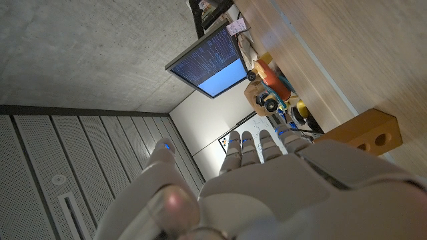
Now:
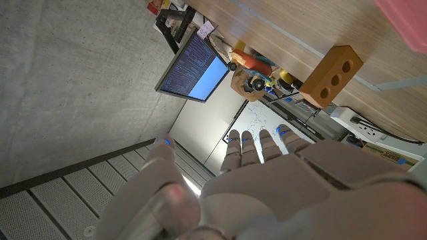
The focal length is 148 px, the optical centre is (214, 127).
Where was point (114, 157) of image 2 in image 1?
[108, 116]
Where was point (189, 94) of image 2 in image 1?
[199, 85]
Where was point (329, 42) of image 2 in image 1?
[370, 101]
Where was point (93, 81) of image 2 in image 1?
[108, 33]
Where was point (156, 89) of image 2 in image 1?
[166, 68]
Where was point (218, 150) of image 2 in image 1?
[211, 147]
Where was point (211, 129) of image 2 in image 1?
[211, 126]
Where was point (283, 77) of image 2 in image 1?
[299, 108]
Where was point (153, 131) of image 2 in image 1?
[154, 105]
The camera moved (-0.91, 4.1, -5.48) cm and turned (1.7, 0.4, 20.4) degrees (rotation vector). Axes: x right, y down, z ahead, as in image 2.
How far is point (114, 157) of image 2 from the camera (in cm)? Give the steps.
Same point in image 1: (108, 116)
Lens distortion: small
With the camera's turn undone = (108, 116) rotated by (-1.7, -0.4, -20.4) degrees = (110, 158)
Parallax in x = 110 - 114 = -4 px, too small to triangulate
Estimated depth: about 174.9 cm
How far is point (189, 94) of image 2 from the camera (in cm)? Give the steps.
Same point in image 1: (199, 85)
Lens distortion: small
With the camera's turn undone = (199, 85) rotated by (-1.7, -0.4, -20.4) degrees = (185, 98)
Parallax in x = 185 - 189 = -4 px, too small to triangulate
Estimated depth: about 109.2 cm
